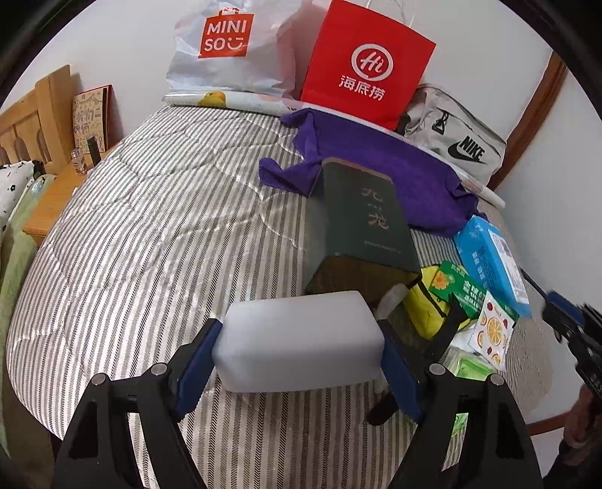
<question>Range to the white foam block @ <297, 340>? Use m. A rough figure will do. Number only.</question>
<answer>0.10</answer>
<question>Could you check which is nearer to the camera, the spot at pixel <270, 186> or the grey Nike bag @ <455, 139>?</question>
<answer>spot at pixel <270, 186></answer>
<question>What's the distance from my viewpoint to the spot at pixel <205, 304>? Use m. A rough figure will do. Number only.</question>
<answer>0.16</answer>
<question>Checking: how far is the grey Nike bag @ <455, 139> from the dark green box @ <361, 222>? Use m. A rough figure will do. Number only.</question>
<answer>0.48</answer>
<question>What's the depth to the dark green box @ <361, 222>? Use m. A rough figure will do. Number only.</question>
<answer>0.16</answer>
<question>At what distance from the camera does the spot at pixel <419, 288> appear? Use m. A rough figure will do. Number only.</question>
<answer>0.20</answer>
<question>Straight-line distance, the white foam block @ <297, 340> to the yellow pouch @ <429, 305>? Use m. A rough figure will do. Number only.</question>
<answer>0.14</answer>
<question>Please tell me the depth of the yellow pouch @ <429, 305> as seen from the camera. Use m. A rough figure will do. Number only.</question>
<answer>0.18</answer>
